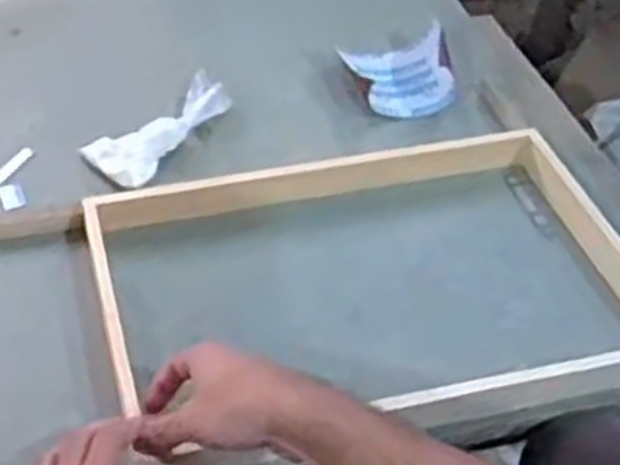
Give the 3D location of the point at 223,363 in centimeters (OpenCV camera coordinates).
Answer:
(-5.0, 7.6, 56.2)

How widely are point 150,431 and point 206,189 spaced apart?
0.851 ft

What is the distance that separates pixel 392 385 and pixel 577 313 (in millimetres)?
159

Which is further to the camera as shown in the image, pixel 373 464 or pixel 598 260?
pixel 598 260

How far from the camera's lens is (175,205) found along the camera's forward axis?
0.778 metres

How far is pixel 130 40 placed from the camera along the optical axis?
0.979 meters

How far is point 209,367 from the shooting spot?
570 millimetres

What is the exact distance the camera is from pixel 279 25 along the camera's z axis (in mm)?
1009

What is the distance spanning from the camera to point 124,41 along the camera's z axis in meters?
0.975

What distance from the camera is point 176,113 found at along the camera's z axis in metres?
0.863

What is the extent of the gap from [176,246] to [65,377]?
0.148 m

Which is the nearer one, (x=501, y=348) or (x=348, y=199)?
(x=501, y=348)

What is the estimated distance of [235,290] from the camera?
73.7 cm

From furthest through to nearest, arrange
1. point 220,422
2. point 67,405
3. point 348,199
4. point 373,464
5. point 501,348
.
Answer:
point 348,199, point 501,348, point 67,405, point 220,422, point 373,464

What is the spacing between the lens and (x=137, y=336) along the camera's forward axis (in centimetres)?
69.0

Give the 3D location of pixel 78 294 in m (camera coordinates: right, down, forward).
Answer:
(-0.173, 0.047, 0.709)

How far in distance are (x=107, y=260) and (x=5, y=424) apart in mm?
144

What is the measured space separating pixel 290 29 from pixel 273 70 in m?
0.086

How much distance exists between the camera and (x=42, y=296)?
2.356 feet

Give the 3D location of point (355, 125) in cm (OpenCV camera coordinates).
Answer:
(4.0, -9.6, 87.7)

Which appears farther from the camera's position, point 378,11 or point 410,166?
point 378,11

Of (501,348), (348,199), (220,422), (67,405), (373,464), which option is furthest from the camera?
(348,199)

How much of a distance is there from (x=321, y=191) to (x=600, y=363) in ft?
0.852
